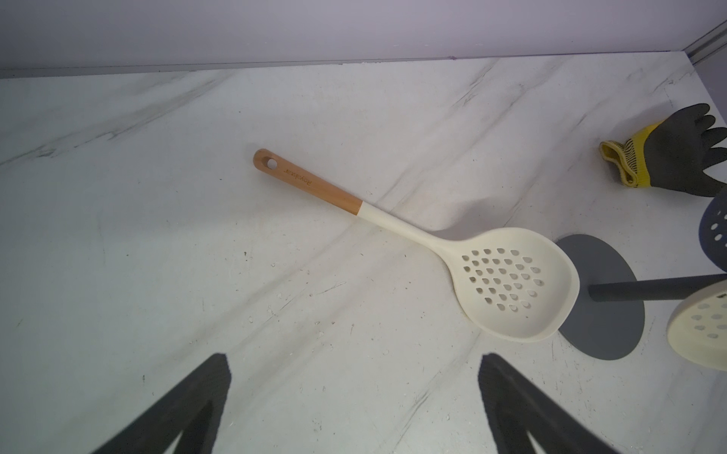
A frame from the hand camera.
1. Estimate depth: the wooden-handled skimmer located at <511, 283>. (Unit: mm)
Around 279 millimeters
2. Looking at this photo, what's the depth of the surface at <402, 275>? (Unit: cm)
Around 28.6 centimeters
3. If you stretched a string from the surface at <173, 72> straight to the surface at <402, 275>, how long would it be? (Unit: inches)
Around 13.7 inches
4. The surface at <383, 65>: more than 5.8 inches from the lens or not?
Yes
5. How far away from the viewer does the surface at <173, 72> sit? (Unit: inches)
Around 11.9 inches
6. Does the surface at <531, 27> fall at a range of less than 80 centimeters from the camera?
Yes
